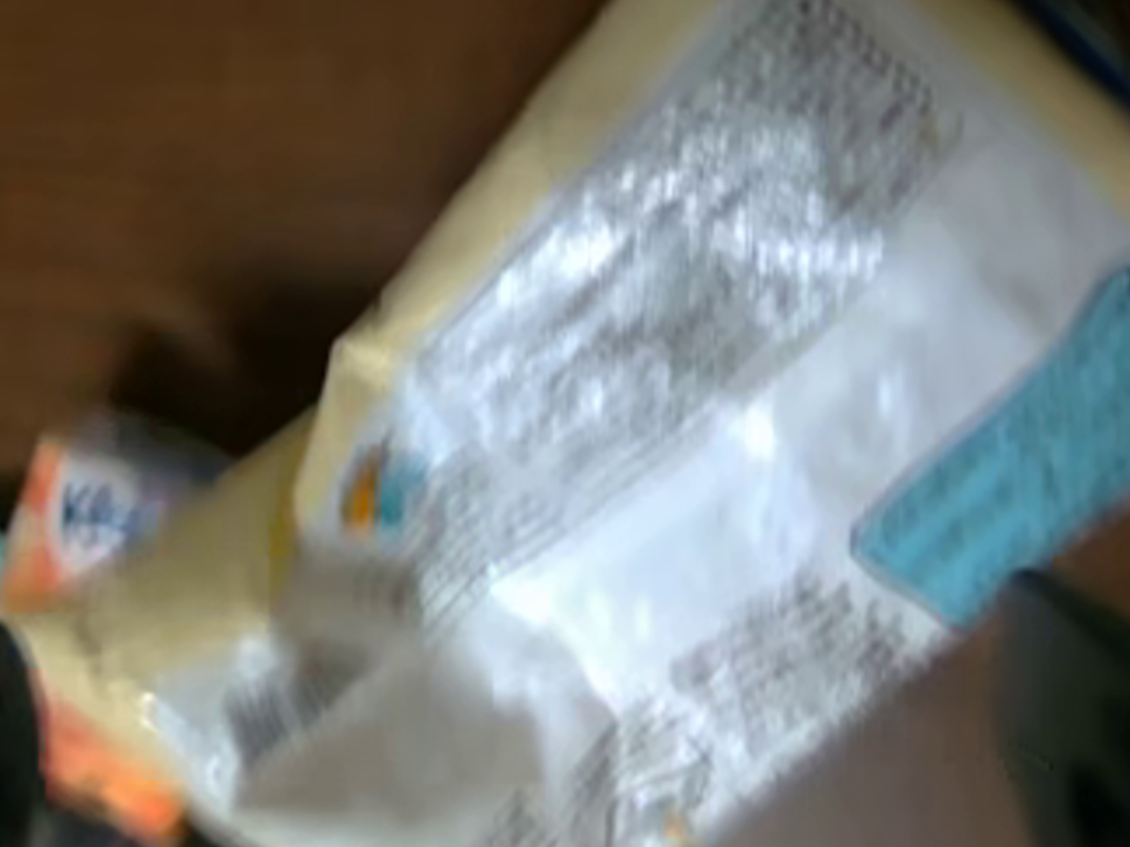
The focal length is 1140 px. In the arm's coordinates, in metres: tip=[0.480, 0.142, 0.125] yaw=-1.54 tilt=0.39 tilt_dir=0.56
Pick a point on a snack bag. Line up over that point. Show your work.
Snack bag: pixel (837, 295)
Going straight down, the gripper lands at: (597, 462)
Gap right in the image ≈ 0.034 m
Gap up in the image ≈ 0.028 m
Image right, in the arm's axes = (cos(yaw), sin(yaw)) = (cos(-1.54), sin(-1.54)) = (0.031, -1.000)
Image up, in the arm's axes = (-sin(yaw), cos(yaw)) = (1.000, 0.031)
Move = gap right · image right + gap up · image up = 0.034 · (0.031, -1.000) + 0.028 · (1.000, 0.031) = (0.029, -0.033) m
Goal = tip + move = (0.480, 0.142) + (0.029, -0.033) = (0.509, 0.109) m
Length of the move = √(0.029² + (-0.033)²) = 0.044 m
Lined up before moving (within 0.02 m)? 0.044 ≥ 0.02, so no
